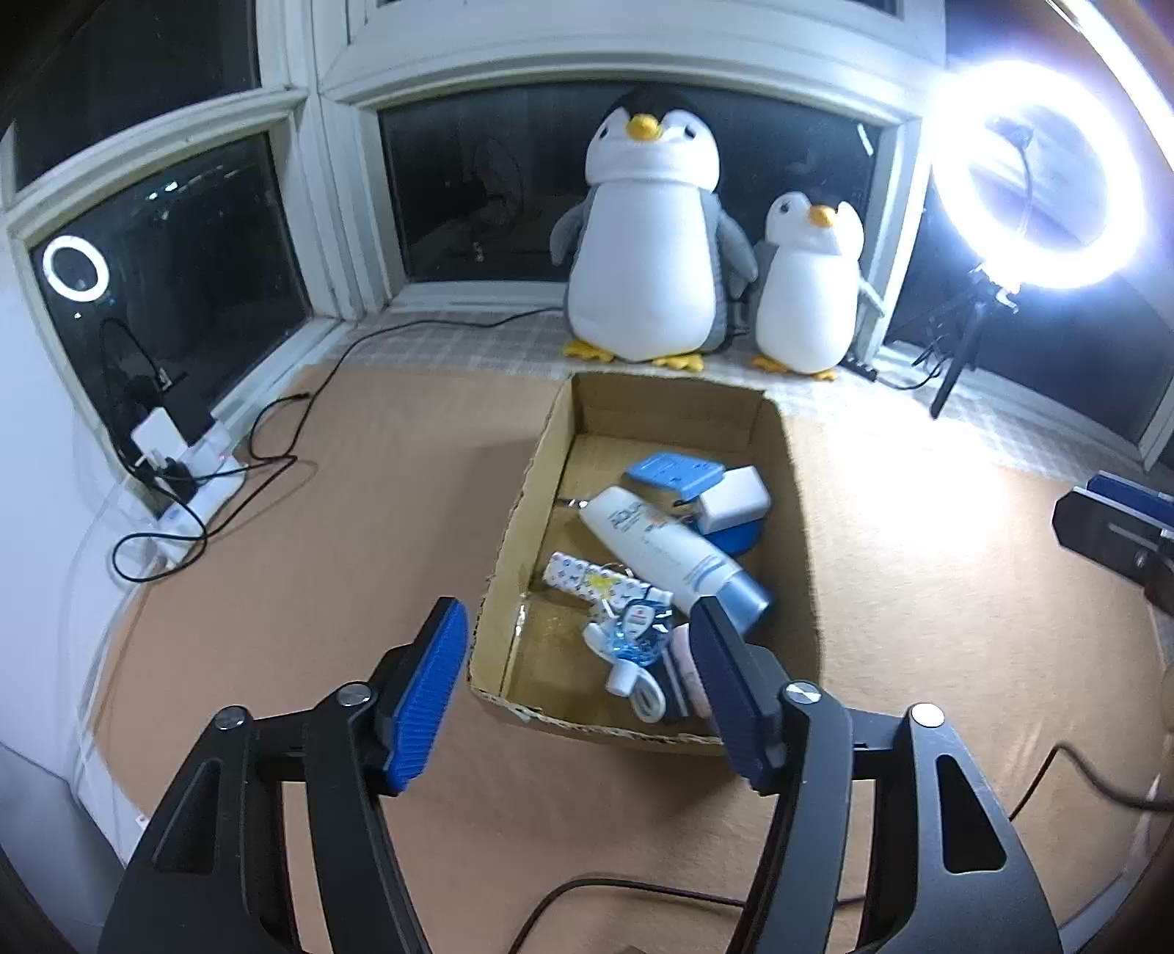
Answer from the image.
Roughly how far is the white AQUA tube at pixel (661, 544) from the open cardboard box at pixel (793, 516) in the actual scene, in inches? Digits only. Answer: 3.4
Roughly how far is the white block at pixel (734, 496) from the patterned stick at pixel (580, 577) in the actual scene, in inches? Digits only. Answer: 4.4
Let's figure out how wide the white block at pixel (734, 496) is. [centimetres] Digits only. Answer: 3.4
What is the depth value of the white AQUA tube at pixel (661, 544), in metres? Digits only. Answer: 0.275
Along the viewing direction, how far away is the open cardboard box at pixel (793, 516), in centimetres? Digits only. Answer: 25.6
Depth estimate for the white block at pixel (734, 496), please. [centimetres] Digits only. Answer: 28.4
